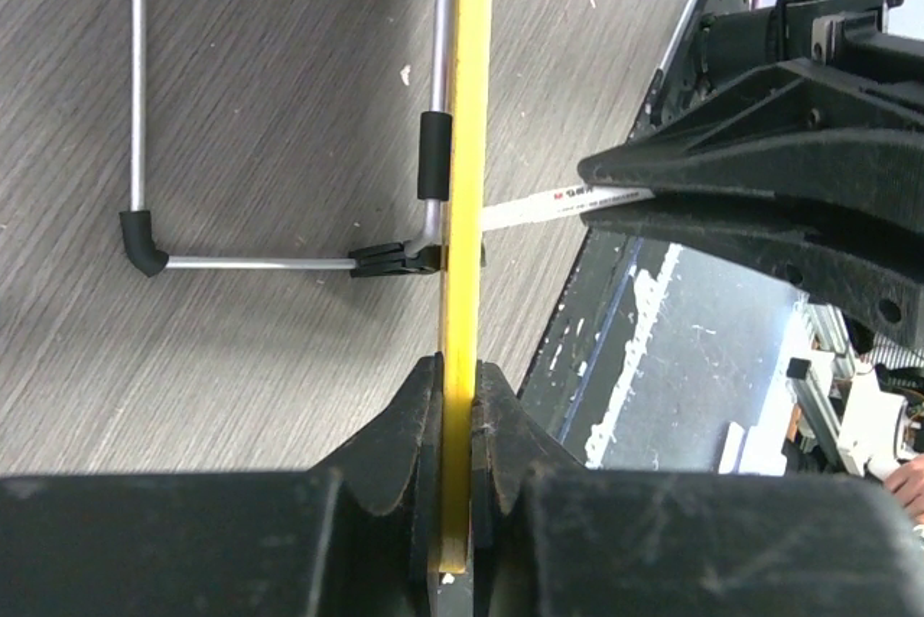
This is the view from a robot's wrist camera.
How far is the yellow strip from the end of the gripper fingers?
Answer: approximately 1.5 inches
